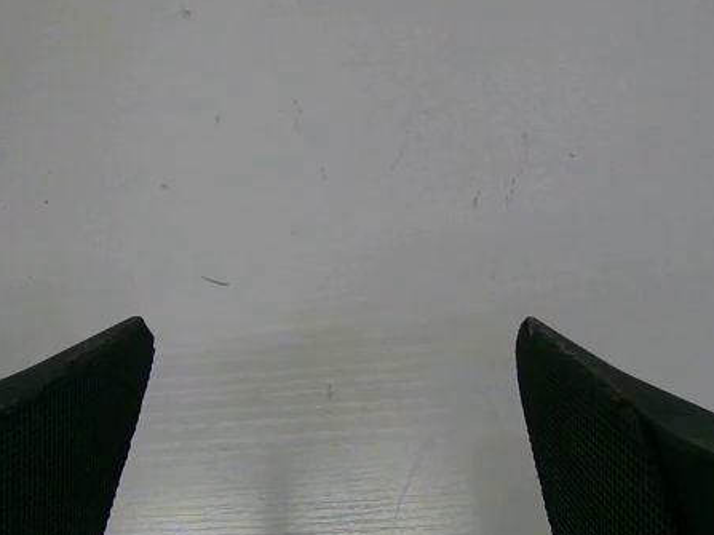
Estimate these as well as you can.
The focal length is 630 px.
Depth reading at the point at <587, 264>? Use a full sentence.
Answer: The point at <587, 264> sits 24.8 cm from the camera.
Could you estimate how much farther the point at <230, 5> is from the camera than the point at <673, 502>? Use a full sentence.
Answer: The depth of the point at <230, 5> exceeds that of the point at <673, 502> by 25.4 cm.
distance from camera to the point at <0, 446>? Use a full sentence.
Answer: The distance from the camera to the point at <0, 446> comes out to 8.7 cm.
